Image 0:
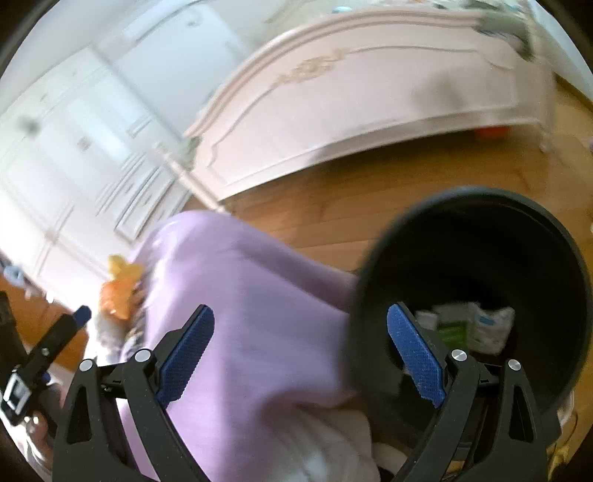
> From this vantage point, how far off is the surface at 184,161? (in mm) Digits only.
1147
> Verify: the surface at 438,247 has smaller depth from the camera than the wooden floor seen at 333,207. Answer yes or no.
Yes
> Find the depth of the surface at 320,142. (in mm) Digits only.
927
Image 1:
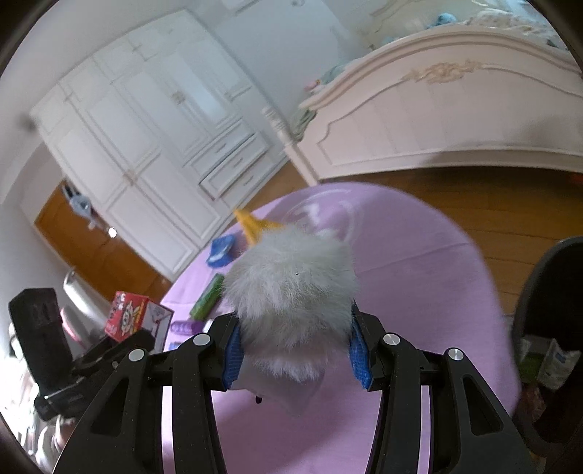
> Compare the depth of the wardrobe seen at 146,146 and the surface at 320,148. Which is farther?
wardrobe seen at 146,146
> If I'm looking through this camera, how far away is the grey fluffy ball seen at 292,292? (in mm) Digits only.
88
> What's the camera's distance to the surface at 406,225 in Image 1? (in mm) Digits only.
204
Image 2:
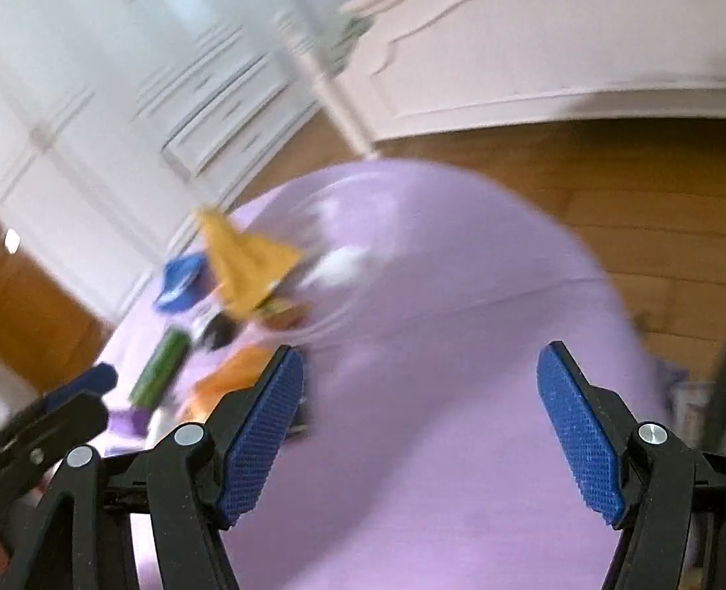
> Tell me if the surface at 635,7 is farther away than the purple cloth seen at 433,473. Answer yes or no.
Yes
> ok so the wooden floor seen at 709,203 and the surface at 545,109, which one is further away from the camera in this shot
surface at 545,109
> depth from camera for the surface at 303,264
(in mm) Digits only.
304
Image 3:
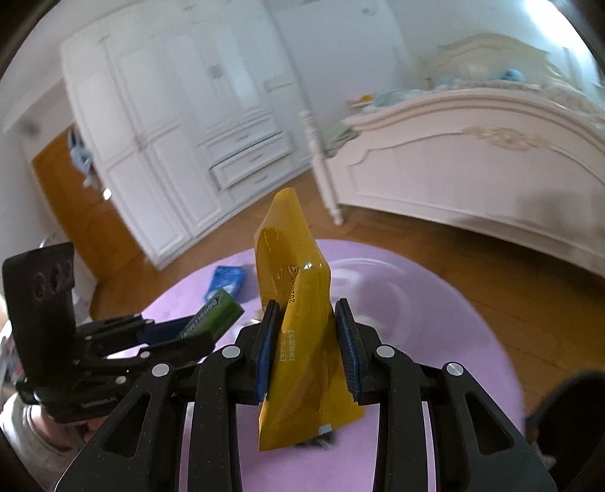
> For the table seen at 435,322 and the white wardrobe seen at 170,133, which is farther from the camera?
white wardrobe
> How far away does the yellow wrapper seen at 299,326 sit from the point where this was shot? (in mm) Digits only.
95
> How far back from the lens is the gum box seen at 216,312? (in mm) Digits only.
156
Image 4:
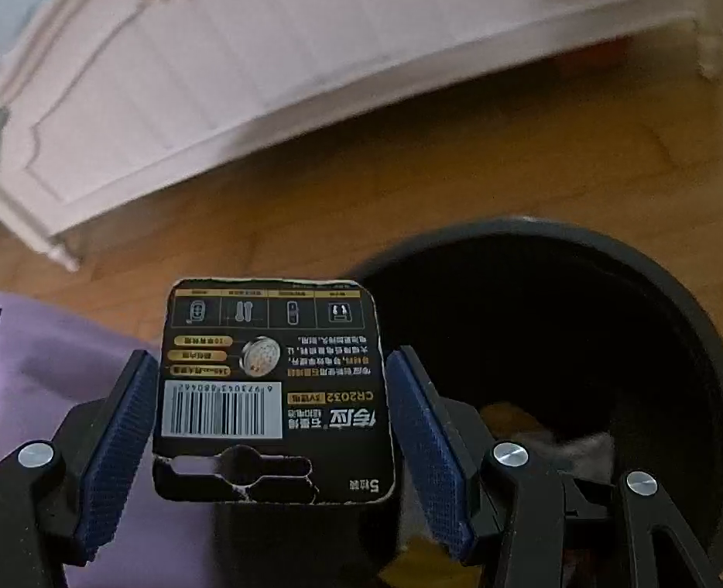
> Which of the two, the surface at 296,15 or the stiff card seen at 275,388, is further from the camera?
surface at 296,15
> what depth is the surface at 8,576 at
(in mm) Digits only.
44
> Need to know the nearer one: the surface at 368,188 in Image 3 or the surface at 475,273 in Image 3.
surface at 475,273 in Image 3
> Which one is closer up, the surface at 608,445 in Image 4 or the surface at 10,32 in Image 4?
surface at 608,445 in Image 4
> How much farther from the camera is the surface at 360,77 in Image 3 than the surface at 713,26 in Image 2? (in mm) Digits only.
1695
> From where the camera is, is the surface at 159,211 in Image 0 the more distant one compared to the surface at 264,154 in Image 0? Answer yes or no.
Yes
